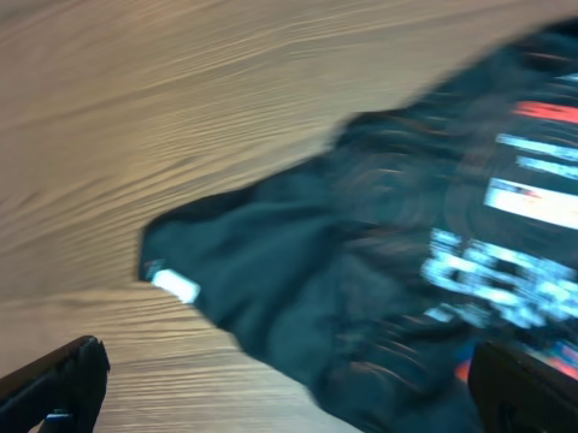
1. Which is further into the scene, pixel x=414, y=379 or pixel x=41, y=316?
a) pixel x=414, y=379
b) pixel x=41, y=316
b)
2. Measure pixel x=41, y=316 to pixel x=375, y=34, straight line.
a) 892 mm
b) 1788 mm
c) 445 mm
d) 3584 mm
c)
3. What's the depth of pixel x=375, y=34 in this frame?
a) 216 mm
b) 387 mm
b)
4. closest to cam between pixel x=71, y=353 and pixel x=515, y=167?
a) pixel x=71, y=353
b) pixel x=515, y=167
a)
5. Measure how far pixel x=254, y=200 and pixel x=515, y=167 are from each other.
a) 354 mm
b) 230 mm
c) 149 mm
b)
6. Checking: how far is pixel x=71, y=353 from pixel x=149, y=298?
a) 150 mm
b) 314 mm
b)
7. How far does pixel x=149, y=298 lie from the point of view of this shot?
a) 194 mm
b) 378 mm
b)
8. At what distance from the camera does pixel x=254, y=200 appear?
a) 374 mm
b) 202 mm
a)
